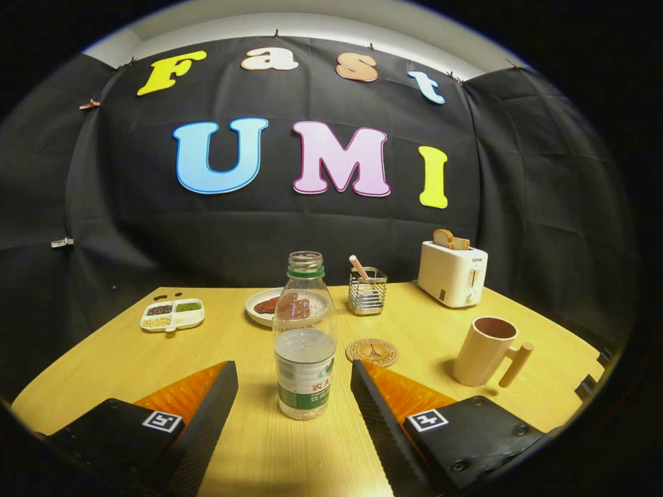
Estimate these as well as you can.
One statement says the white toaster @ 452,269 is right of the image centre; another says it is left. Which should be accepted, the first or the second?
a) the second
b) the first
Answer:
b)
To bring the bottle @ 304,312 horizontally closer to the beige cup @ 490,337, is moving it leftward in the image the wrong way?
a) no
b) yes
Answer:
b)
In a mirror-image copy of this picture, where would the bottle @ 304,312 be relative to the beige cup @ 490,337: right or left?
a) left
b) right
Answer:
b)
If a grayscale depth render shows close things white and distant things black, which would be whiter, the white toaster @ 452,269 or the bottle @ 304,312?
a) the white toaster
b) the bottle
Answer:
b)
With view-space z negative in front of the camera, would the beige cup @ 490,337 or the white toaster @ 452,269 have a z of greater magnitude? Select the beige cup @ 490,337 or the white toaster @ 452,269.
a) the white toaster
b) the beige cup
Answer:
a)
